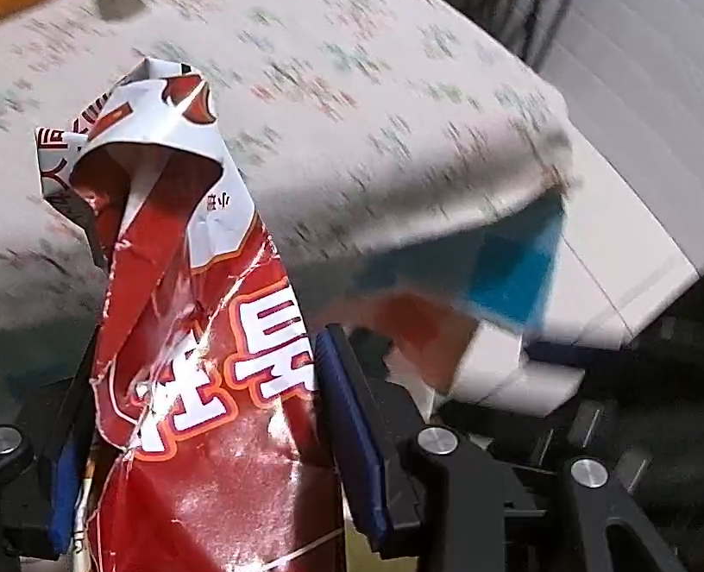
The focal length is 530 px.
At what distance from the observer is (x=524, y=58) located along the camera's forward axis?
1139 millimetres

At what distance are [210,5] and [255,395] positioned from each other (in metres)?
0.286

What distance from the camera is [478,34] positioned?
1.182 feet

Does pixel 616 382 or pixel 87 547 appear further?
pixel 616 382

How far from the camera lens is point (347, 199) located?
239 mm

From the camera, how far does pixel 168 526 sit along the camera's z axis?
8.3cm

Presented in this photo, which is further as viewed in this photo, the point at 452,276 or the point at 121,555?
the point at 452,276

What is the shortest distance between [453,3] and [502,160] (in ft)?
3.906

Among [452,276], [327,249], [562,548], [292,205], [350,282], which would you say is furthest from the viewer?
[452,276]

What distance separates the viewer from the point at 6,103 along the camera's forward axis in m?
0.193

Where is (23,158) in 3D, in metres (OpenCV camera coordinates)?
(-0.129, -0.049, 0.178)

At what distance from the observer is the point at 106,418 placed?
0.276 feet

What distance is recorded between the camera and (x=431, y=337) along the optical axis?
463mm

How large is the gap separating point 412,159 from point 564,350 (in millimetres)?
115

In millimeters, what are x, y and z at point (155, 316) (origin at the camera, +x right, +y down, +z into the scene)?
(-35, 6, 91)

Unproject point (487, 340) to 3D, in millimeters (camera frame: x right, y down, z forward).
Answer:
(199, 82, 761)

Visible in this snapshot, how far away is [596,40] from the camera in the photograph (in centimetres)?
108.7

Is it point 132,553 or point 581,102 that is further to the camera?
point 581,102

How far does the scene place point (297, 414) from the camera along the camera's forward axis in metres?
0.105

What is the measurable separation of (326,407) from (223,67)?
211mm

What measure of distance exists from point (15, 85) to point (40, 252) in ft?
0.340

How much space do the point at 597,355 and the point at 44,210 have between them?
22.0 cm

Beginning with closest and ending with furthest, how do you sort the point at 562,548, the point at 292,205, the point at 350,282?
the point at 562,548, the point at 292,205, the point at 350,282
